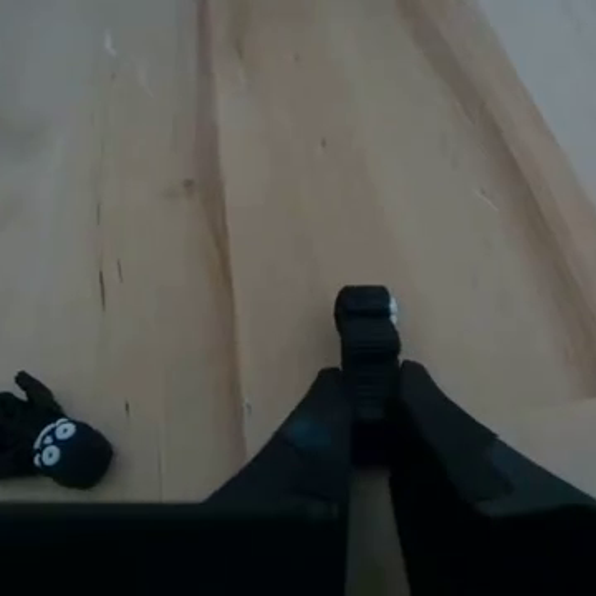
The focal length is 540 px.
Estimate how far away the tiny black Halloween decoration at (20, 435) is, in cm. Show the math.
True span ≈ 1.9 cm
Edge pixels: (17, 475), (26, 373)
Apparent span = √((26 - 17)² + (475 - 373)²) = 102 px
Depth = focal length × true span / apparent span = 540 × 1.9 / 102 = 10.1 cm
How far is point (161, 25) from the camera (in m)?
0.177
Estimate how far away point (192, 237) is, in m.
0.130
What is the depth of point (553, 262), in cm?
12.1
